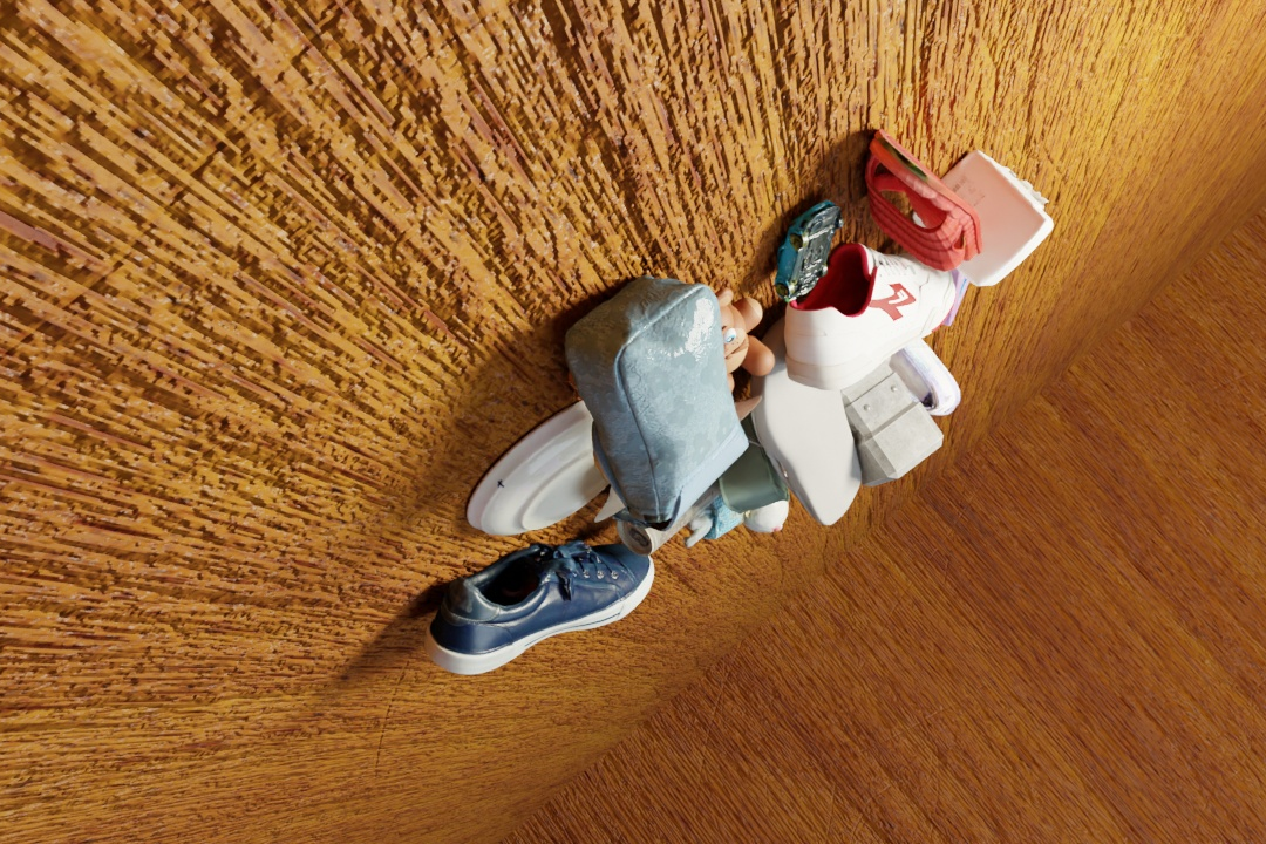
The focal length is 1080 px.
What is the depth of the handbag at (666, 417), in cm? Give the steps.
Opposite edges: (623, 286), (691, 506)
Physical size ≈ 17.3 cm
Apparent size = √((691 - 623)² + (506 - 286)²) = 230 px
Distance from the camera = focal length × physical size / apparent size = 1080 × 17.3 / 230 = 81.2 cm
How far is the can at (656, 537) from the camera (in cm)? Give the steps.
Opposite edges: (616, 524), (719, 492)
Physical size ≈ 12.1 cm
Apparent size = √((719 - 616)² + (524 - 492)²) = 108 px
Distance from the camera = focal length × physical size / apparent size = 1080 × 12.1 / 108 = 121.0 cm
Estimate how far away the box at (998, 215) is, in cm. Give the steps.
Opposite edges: (943, 176), (1025, 259)
Physical size ≈ 11.6 cm
Apparent size = √((1025 - 943)² + (259 - 176)²) = 117 px
Distance from the camera = focal length × physical size / apparent size = 1080 × 11.6 / 117 = 107.1 cm
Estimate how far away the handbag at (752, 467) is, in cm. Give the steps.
Opposite edges: (743, 419), (786, 500)
Physical size ≈ 10.3 cm
Apparent size = √((786 - 743)² + (500 - 419)²) = 92 px
Distance from the camera = focal length × physical size / apparent size = 1080 × 10.3 / 92 = 120.9 cm
